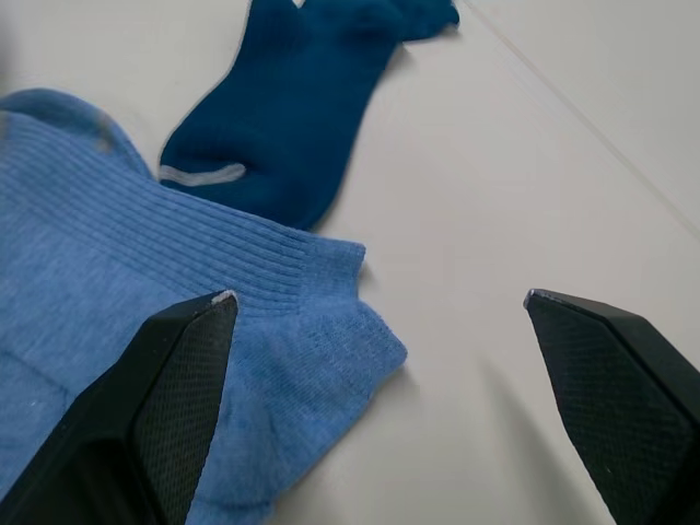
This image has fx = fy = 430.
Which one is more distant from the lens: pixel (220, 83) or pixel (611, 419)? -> Pixel (220, 83) is the farther one.
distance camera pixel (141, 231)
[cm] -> It's roughly 16.0 cm from the lens.
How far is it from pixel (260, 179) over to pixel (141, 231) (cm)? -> They're about 5.3 cm apart.
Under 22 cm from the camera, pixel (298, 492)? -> Yes.
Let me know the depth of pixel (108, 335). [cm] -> Close to 13.5 cm.
